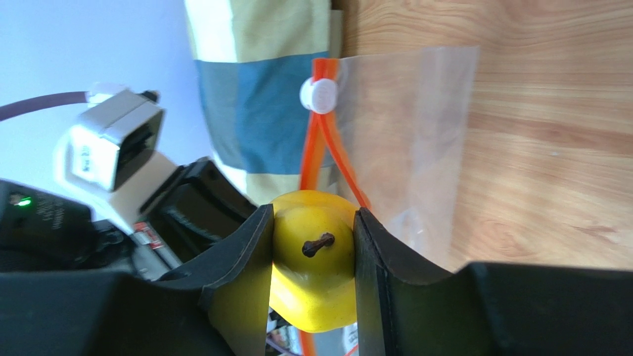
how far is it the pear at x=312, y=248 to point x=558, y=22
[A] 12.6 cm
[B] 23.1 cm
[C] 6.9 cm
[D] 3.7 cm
B
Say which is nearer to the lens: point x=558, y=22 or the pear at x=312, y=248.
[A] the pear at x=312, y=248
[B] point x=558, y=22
A
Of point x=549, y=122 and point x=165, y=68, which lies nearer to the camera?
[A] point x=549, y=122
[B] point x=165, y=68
A
